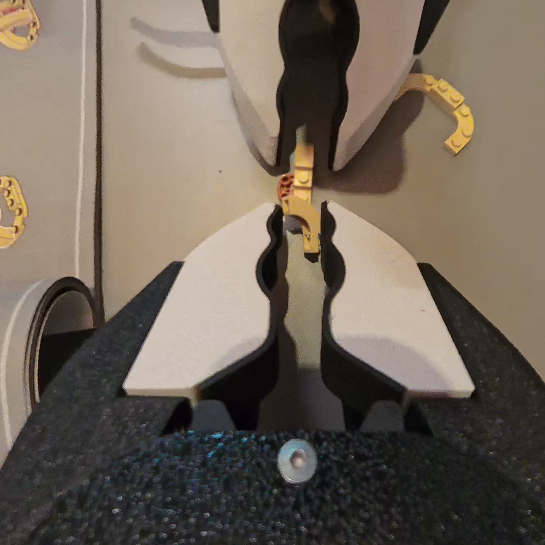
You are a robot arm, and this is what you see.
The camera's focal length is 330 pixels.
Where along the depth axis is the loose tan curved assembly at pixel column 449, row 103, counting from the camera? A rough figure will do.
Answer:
Close to 15 centimeters.
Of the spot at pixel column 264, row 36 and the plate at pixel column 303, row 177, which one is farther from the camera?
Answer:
Probably the plate at pixel column 303, row 177.
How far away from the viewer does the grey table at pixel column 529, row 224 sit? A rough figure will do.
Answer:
It's about 15 centimeters away.
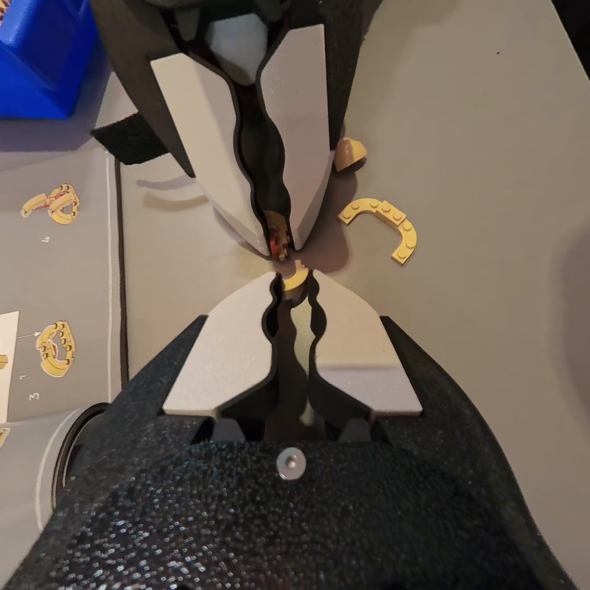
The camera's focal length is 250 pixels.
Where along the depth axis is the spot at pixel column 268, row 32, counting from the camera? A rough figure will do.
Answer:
Close to 10 centimeters.
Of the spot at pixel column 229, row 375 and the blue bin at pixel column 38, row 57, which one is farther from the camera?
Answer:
Probably the blue bin at pixel column 38, row 57.
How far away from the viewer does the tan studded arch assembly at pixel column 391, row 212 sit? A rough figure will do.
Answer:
It's about 15 centimeters away.
